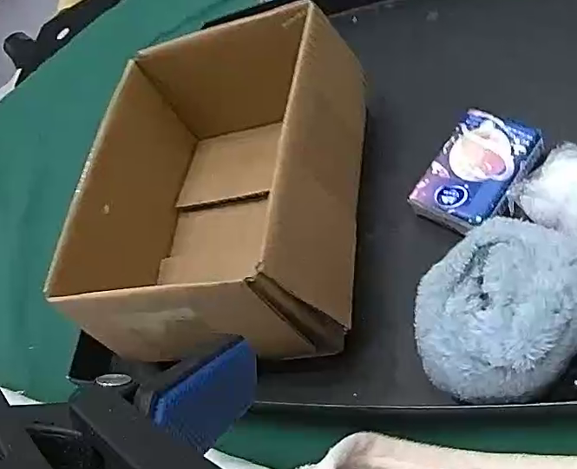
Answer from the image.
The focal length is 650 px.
how far away is the empty brown cardboard box located at (218,187) from the camera in this shot
(Unit: centimeters) Roughly is fine. Format: JSON
Answer: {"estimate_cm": 47}
Could you figure out which of the black tray located at (513,30) and the purple tissue pack located at (478,169) is farther away? Format: JSON
Answer: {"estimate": "black tray"}
Out of the fluffy blue-grey plush located at (504,308) and the spot at (68,189), which is closer in? Format: JSON
Answer: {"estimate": "fluffy blue-grey plush located at (504,308)"}
